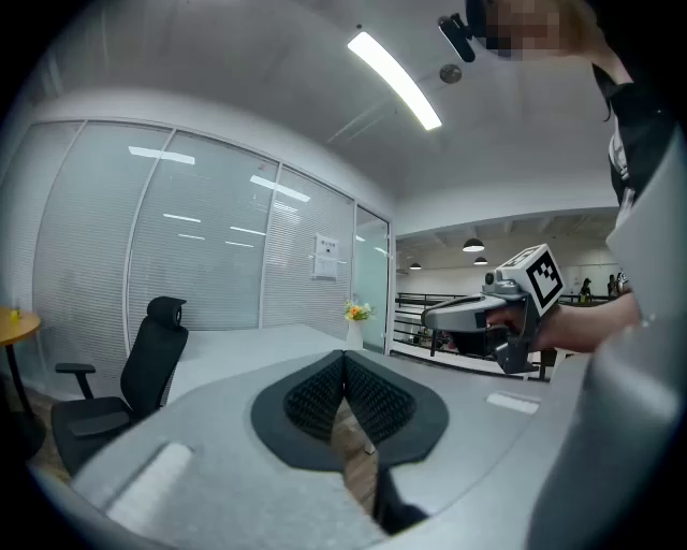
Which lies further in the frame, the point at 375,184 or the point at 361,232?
the point at 375,184

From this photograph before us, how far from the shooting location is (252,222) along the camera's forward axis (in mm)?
1333

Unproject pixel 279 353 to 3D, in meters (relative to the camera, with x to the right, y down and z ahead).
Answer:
(-0.364, 0.474, 0.846)

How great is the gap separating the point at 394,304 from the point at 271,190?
257.9cm

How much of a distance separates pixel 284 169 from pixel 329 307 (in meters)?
1.67

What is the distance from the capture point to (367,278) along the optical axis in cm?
246.1

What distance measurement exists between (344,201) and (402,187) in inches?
66.42

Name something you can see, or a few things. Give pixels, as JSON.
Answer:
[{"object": "chair", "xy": [133, 376]}]

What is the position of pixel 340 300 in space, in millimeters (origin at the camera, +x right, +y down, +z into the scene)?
(-21, 352, 2016)

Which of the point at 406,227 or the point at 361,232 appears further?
the point at 406,227

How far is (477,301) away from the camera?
191 millimetres

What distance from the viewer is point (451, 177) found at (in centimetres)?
221.8

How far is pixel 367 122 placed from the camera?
1853mm

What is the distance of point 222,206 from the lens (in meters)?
1.15

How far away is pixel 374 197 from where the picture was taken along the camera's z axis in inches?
103.81

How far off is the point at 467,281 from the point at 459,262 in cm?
64.3

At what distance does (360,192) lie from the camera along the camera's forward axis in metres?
2.40

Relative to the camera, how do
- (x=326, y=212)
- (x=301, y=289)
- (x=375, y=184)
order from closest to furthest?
(x=301, y=289)
(x=326, y=212)
(x=375, y=184)
